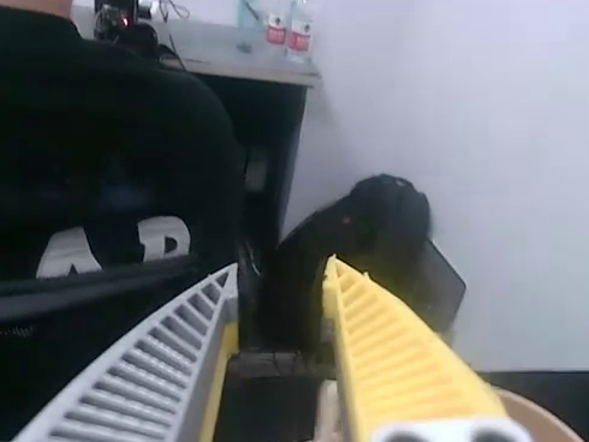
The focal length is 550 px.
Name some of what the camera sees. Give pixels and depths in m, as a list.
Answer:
- dark desk (221, 49): 1.227 m
- pale wall (534, 87): 0.759 m

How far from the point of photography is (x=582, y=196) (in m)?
0.702

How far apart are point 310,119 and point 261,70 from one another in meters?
0.204

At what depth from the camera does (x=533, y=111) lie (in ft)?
2.503

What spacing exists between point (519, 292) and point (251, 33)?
0.879 metres

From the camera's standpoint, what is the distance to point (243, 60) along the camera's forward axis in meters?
1.198

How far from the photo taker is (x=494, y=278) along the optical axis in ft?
2.838

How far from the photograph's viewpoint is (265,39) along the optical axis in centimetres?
134.0

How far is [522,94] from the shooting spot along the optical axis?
0.779 metres

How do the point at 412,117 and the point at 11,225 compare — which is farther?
the point at 412,117

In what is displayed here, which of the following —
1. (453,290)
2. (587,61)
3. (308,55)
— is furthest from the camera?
(308,55)

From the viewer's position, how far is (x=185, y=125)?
39.8 cm

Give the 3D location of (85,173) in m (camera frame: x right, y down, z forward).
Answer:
(-0.139, -0.032, 0.366)

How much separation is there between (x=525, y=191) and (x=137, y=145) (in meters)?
0.602

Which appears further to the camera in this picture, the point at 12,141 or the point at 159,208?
the point at 159,208

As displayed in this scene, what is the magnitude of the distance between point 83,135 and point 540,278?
65.8 centimetres

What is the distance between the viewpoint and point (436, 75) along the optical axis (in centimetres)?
94.6

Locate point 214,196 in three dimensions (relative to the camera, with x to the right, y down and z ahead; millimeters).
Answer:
(-63, -19, 430)
